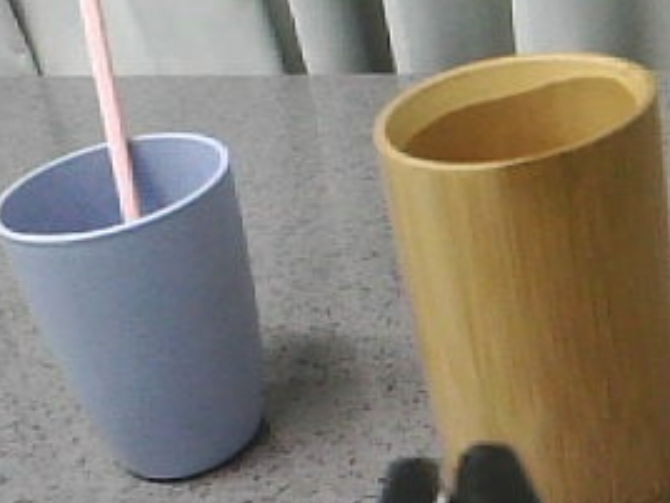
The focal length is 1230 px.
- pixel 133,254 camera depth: 383mm
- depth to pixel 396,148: 351mm
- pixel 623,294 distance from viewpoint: 333mm
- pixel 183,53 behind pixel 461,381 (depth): 480mm
